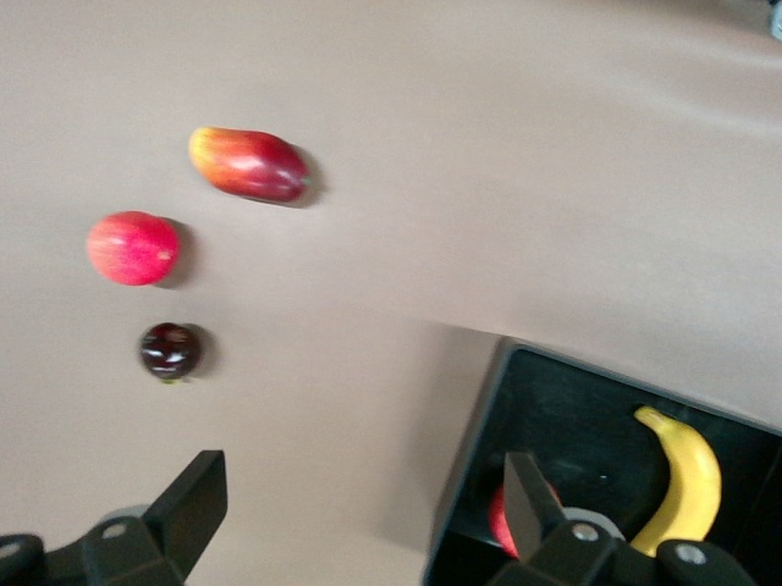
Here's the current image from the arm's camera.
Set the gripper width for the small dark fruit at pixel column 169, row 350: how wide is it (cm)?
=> I'd estimate 5.7 cm.
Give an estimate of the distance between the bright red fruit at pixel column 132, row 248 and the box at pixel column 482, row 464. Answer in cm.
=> Best guess: 41.6 cm.
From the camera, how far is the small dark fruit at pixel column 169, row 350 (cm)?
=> That's 47.4 cm.
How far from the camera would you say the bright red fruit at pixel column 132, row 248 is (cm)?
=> I'd estimate 45.2 cm.
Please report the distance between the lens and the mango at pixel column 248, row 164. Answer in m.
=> It's 0.441 m away.
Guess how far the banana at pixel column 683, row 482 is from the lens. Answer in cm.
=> Somewhere near 45.1 cm.
